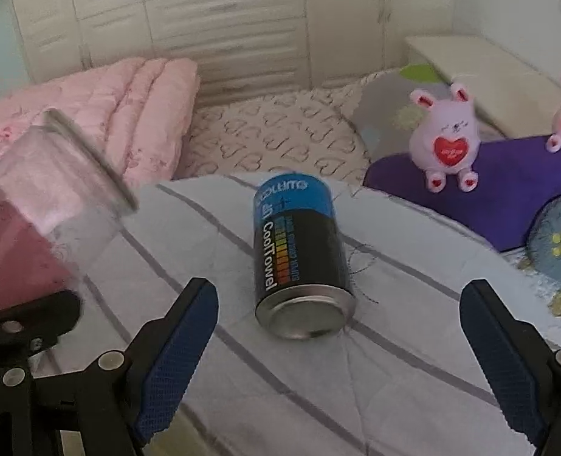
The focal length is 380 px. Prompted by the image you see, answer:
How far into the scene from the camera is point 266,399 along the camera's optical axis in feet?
0.733

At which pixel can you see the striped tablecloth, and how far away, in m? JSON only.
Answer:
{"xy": [344, 427], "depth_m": 0.203}

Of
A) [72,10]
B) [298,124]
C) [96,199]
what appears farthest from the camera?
[72,10]

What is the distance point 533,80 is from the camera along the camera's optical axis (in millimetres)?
1003

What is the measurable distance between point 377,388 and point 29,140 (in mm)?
230

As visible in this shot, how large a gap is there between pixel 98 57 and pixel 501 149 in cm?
188.7

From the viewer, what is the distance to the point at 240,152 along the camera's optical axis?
1205 millimetres

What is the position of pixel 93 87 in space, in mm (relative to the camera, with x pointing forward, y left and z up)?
(1135, 672, 464)

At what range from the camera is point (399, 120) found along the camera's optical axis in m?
0.993

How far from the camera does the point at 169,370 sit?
0.085 metres

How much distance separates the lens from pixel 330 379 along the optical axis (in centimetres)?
22.8

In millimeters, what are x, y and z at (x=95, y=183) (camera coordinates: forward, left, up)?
(134, 73, 15)

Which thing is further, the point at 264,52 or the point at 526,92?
the point at 264,52

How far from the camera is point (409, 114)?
98.4 centimetres

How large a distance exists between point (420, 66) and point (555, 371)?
1.319 meters

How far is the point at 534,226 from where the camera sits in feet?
1.896

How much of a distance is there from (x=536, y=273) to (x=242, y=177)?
1.868ft

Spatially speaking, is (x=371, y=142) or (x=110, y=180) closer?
(x=110, y=180)
